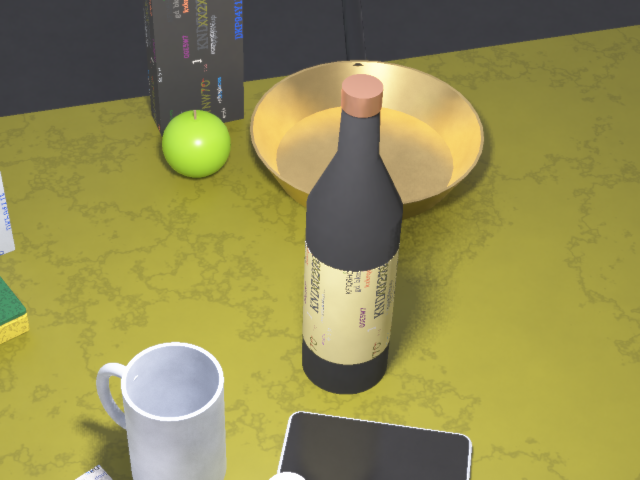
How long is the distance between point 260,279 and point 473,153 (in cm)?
26.2

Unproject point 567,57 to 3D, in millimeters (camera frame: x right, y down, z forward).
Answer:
(290, -214, 1449)

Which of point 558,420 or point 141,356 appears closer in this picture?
point 141,356

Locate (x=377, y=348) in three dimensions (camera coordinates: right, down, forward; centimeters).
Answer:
(4.9, 9.2, 104.2)

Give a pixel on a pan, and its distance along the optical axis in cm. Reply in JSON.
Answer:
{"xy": [411, 125], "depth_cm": 134.0}

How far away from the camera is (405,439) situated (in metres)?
1.026

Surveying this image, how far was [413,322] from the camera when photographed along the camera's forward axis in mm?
1134

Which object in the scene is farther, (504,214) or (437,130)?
(437,130)

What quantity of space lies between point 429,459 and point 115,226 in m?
0.404

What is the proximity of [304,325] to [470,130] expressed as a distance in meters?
0.348

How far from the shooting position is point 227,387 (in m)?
1.071

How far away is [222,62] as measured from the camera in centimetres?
128.4

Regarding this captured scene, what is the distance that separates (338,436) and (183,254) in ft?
0.871

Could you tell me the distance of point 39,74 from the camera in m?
2.690

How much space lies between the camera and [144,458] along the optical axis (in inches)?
37.35

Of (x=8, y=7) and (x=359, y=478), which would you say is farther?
(x=8, y=7)

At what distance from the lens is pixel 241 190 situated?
1.260 m

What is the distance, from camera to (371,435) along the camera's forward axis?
3.372 feet
